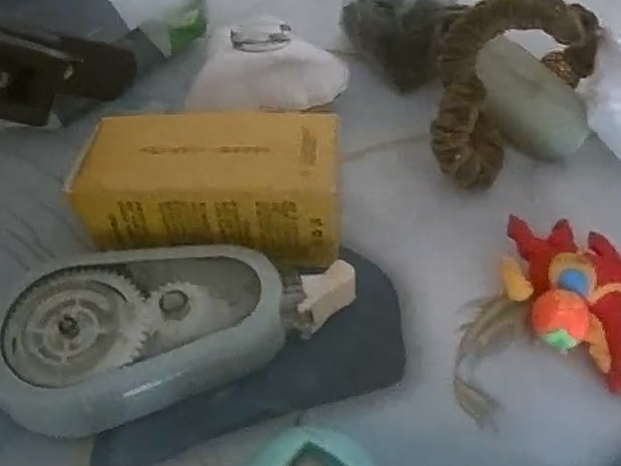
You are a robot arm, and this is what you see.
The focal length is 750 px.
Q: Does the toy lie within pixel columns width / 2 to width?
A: yes
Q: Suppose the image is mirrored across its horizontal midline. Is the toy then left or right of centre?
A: right
